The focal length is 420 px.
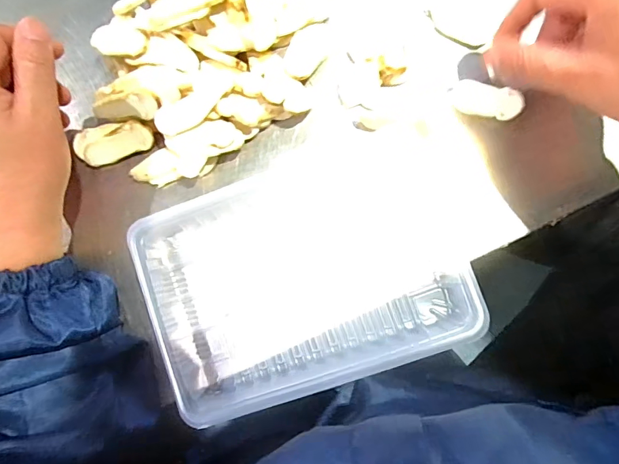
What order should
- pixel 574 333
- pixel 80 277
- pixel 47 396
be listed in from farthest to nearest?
pixel 574 333 → pixel 80 277 → pixel 47 396

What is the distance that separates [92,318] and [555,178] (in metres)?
0.32

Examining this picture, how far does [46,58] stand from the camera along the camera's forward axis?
24.9cm

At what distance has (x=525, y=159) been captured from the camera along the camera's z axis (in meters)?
0.30

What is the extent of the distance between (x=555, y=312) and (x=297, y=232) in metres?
0.36

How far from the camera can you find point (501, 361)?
512 millimetres

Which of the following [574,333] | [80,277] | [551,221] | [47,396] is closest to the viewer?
[47,396]

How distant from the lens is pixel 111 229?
31.4 centimetres

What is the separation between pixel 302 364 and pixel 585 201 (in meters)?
0.22

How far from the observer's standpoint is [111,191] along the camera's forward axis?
31.5 centimetres

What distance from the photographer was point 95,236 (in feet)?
1.03

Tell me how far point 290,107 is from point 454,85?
0.12 m

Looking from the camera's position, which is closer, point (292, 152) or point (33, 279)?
point (33, 279)

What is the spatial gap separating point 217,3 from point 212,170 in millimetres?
113

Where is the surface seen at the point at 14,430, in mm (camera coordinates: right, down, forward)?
(-173, 116, 233)

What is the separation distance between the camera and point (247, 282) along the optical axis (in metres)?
0.31

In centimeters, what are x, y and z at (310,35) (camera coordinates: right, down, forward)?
(0.0, -14.4, 31.0)

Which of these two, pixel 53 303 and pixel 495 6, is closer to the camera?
pixel 53 303

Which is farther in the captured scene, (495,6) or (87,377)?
(495,6)

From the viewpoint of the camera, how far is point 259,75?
0.30 meters

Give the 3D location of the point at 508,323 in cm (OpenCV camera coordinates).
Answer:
(23.2, 10.8, 51.4)

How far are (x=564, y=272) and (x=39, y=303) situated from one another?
517 mm

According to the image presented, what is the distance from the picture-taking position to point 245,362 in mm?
301
